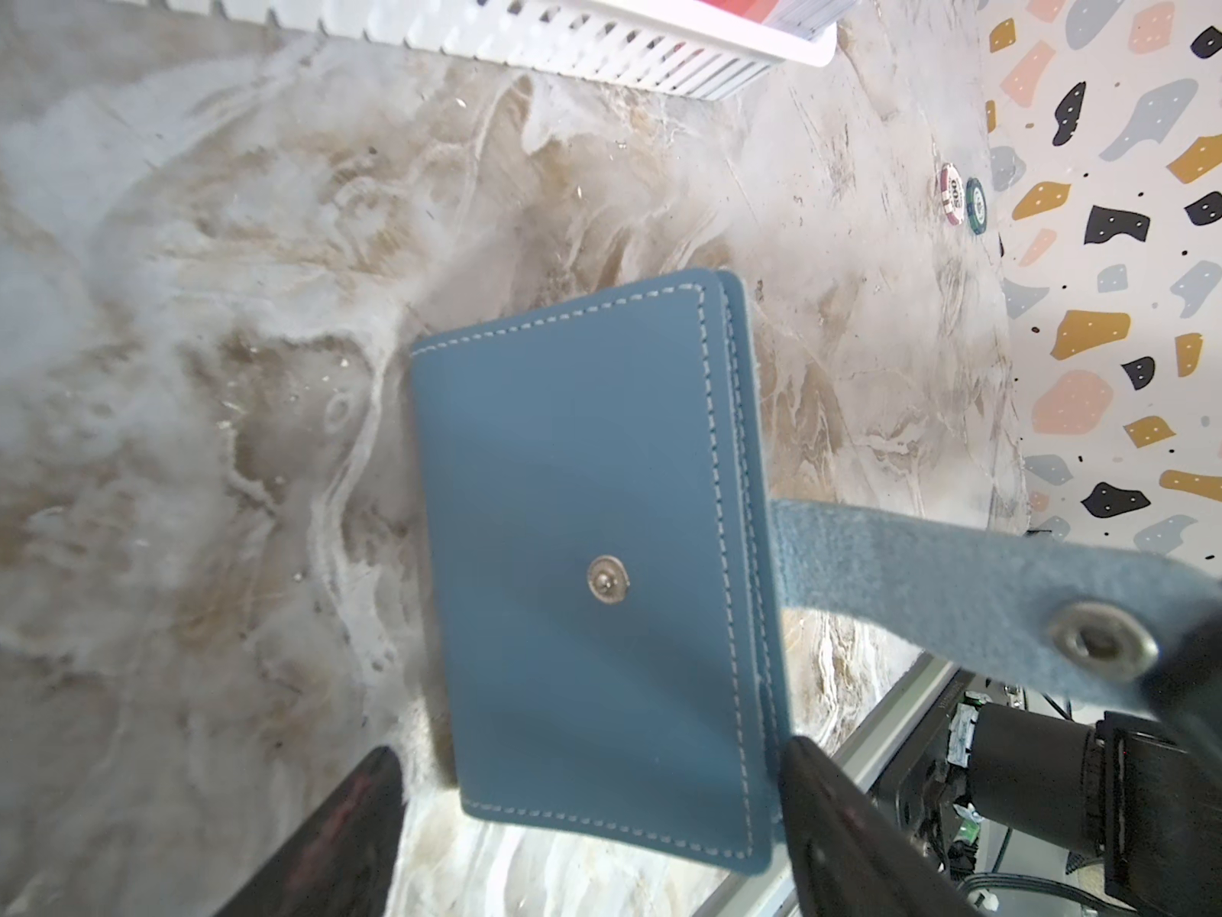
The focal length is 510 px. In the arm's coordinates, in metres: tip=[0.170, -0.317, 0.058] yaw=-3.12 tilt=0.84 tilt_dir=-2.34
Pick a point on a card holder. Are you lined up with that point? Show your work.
Card holder: pixel (580, 516)
Going straight down, the gripper lands at: (526, 744)
Error right in the image ≈ 0.002 m
Error up in the image ≈ 0.045 m
Image right, in the arm's axes = (cos(yaw), sin(yaw)) = (cos(-3.12), sin(-3.12)) = (-1.000, -0.022)
Image up, in the arm's axes = (-sin(yaw), cos(yaw)) = (0.022, -1.000)
Move = error right × image right + error up × image up = 0.002 × (-1.000, -0.022) + 0.045 × (0.022, -1.000) = (-0.001, -0.045) m
Target = tip + move = (0.170, -0.317) + (-0.001, -0.045) = (0.169, -0.362) m
Length of the move = √((-0.001)² + (-0.045)²) = 0.045 m
Lined up (within 0.02 m)? 0.045 ≥ 0.02, so no
